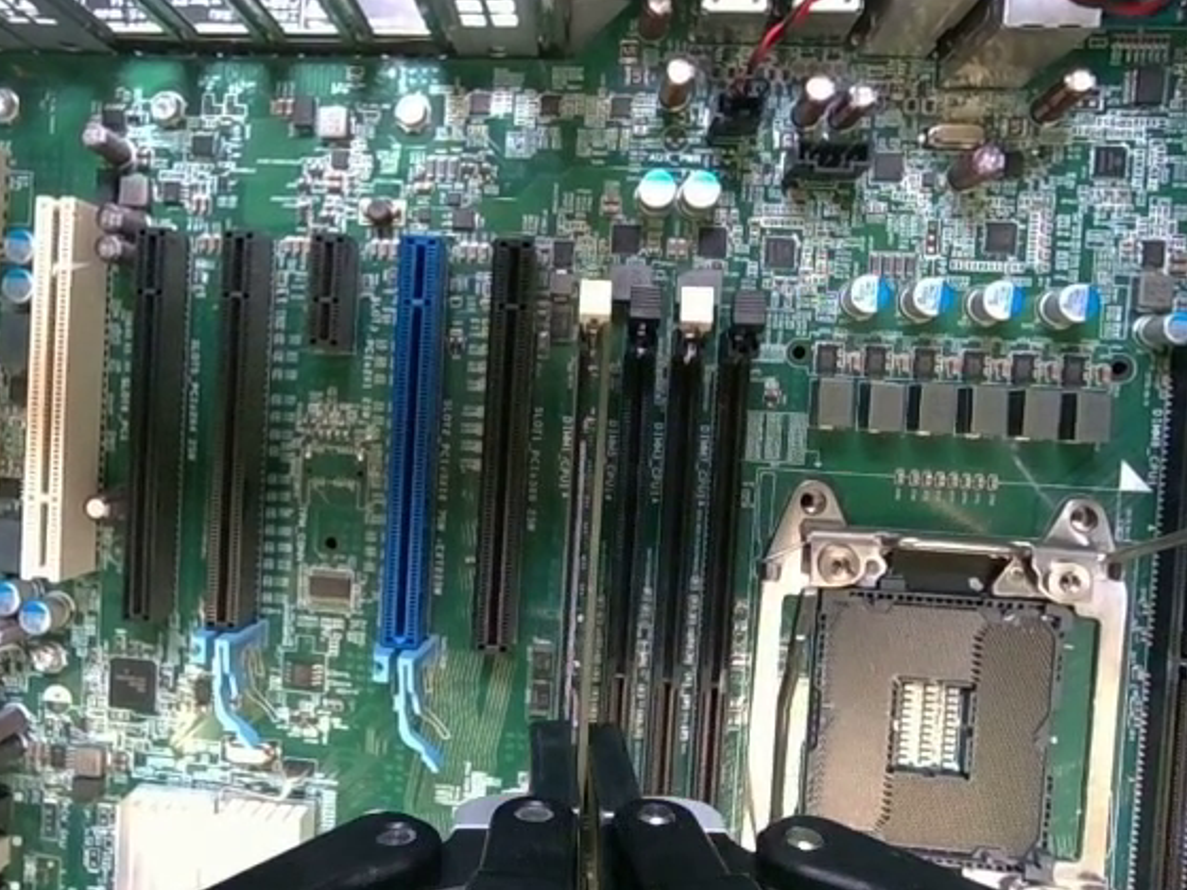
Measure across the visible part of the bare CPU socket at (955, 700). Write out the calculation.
True size ≈ 7.7 cm
Edges: (755, 686), (1117, 712)
Size in pixels = √((1117 − 755)² + (712 − 686)²) = 363 px
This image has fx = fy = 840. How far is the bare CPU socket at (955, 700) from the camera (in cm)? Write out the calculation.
Distance = focal length × true size ÷ size in pixels = 840 × 7.7 ÷ 363 = 17.8 cm
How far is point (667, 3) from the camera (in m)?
0.17
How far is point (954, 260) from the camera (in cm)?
17.9
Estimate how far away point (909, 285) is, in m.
0.18
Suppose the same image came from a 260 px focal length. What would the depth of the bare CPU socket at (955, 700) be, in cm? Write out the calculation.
Distance = focal length × true size ÷ size in pixels = 260 × 7.7 ÷ 363 = 5.5 cm
